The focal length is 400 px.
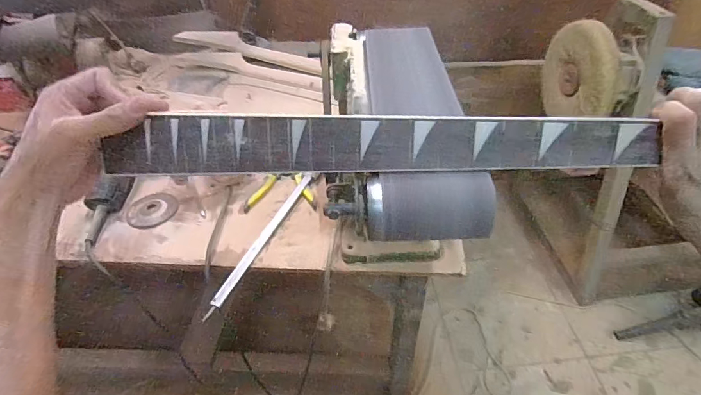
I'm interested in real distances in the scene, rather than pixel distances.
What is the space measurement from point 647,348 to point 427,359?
655 millimetres

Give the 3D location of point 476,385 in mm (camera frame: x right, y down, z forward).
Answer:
(369, 551, 1164)

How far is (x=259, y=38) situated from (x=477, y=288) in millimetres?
1080

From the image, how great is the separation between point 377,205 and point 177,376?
1.108 metres

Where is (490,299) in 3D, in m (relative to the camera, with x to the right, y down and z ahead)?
(0.479, 0.348, 1.360)

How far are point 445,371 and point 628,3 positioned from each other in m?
1.101

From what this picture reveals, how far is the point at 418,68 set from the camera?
1.671 feet

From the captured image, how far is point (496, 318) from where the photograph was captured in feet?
4.296

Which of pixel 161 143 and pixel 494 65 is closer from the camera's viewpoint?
pixel 161 143

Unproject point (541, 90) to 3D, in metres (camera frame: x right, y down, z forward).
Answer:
(0.524, -0.293, 1.093)

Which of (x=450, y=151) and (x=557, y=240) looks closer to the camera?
(x=450, y=151)

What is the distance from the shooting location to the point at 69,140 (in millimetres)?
325

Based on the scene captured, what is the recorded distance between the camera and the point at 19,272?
312 millimetres

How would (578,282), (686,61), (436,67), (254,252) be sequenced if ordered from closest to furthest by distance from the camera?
(436,67), (254,252), (686,61), (578,282)

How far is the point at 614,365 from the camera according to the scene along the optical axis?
116.2 centimetres

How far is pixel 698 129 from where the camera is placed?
33.6 cm

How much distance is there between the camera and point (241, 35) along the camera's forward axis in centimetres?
118.9

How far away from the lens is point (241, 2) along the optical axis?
3.742 feet

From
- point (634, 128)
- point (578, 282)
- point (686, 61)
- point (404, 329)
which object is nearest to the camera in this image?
point (634, 128)

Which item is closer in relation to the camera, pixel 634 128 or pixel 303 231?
pixel 634 128

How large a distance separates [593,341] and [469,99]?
84.1 cm

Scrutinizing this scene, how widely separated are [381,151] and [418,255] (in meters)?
0.292

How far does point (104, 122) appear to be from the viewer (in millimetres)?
338
